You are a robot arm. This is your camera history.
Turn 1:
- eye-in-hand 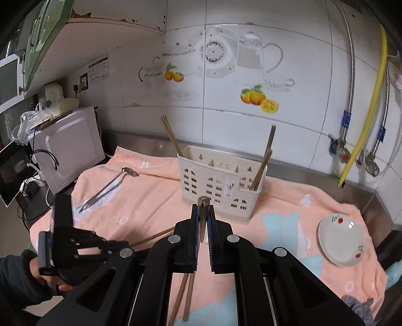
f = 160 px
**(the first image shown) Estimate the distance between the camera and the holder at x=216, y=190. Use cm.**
33.4

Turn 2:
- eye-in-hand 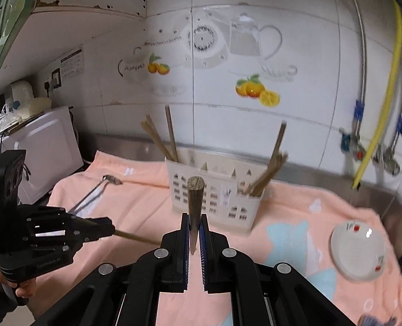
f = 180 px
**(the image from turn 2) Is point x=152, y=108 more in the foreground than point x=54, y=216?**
no

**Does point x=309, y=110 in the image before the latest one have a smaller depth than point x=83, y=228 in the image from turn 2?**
no

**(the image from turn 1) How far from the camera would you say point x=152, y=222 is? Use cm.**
35.2

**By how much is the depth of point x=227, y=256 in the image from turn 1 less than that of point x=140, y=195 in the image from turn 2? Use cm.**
38.1

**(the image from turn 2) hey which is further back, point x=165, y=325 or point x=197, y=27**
point x=197, y=27

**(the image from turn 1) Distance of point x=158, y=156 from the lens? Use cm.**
52.0

